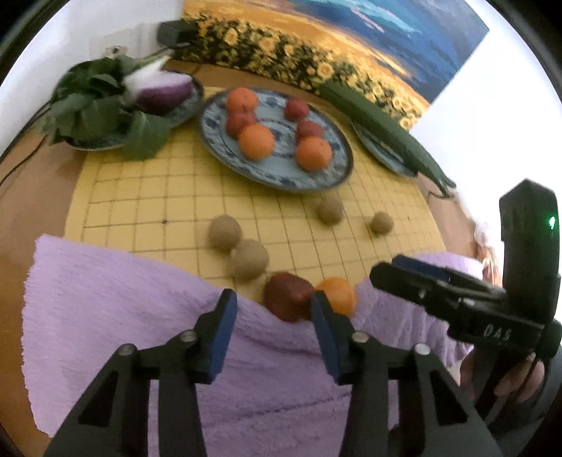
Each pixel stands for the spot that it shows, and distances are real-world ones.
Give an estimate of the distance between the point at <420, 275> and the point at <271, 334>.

Roughly 9.9 centimeters in a straight line.

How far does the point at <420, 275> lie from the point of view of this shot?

10.7 centimeters or so.

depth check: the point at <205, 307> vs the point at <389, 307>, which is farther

The point at <389, 307> is more distant.

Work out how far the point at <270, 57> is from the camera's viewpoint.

27.1 centimeters from the camera.

